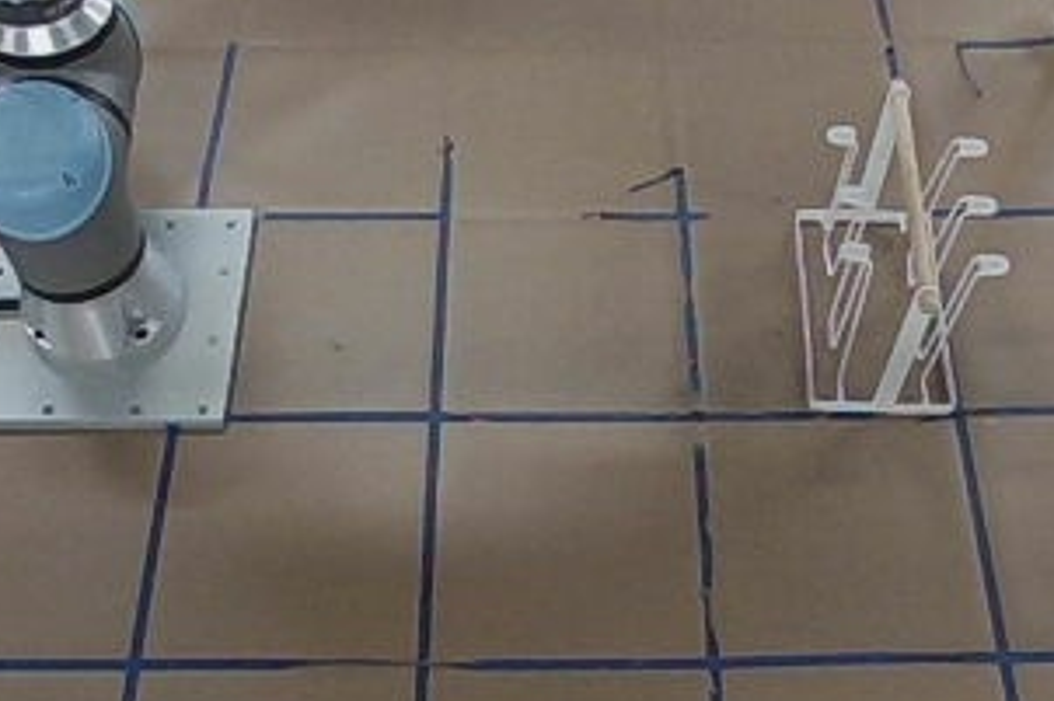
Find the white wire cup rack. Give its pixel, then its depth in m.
(888, 280), 1.237 m
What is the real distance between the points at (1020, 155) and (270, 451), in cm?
82.0
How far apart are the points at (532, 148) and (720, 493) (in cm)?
44.6
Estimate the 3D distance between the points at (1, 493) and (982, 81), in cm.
107.8
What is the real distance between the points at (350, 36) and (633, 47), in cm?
31.4
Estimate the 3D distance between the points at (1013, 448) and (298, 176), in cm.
75.5
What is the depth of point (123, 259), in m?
1.118
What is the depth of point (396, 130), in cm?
135.4
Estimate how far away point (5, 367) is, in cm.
119.1
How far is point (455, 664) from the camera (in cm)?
106.2
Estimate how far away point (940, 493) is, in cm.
113.6
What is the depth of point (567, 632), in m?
1.076
